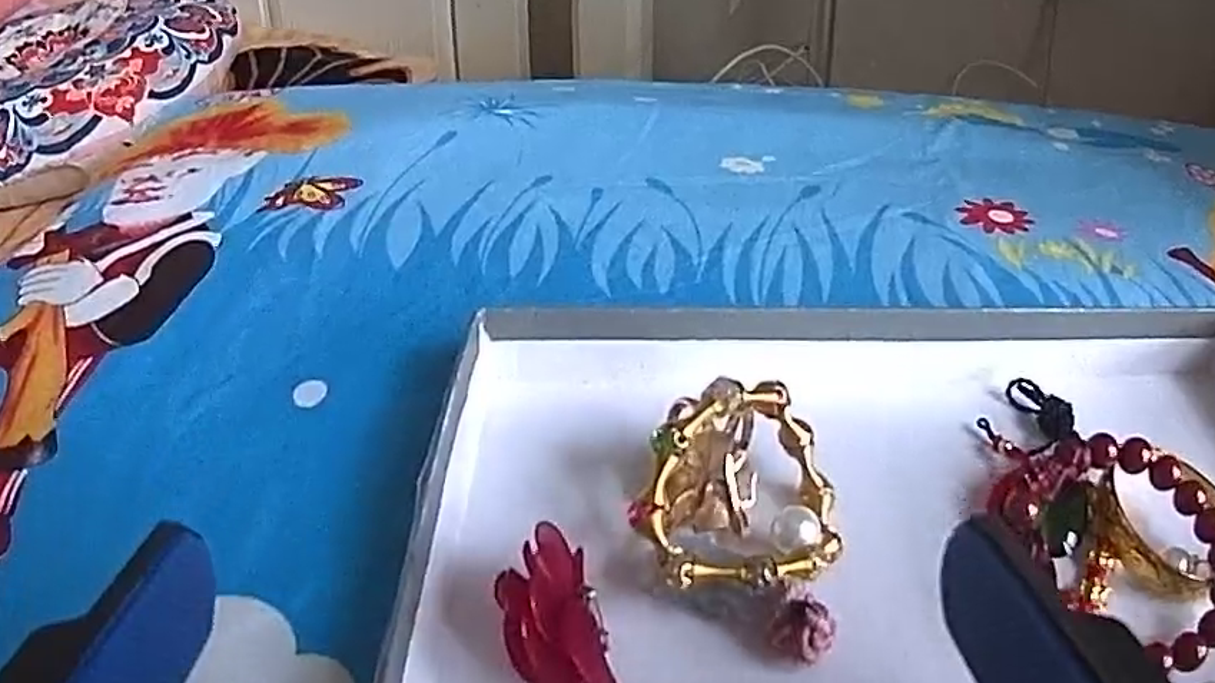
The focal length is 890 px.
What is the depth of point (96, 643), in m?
0.08
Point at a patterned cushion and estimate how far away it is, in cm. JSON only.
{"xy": [53, 86], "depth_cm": 61.3}
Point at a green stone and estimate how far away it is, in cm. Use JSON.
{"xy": [1066, 507], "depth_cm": 23.6}
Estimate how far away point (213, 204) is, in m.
0.41
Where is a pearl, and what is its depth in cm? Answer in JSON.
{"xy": [796, 529], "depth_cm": 23.0}
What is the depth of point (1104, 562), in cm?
22.2
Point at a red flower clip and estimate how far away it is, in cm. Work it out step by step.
Pixel: (557, 623)
Edges: (502, 639), (598, 609)
Apparent span = √((598 - 502)² + (639 - 609)²) = 101 px
True span ≈ 2.3 cm
Depth = focal length × true span / apparent span = 890 × 2.3 / 101 = 20.3 cm
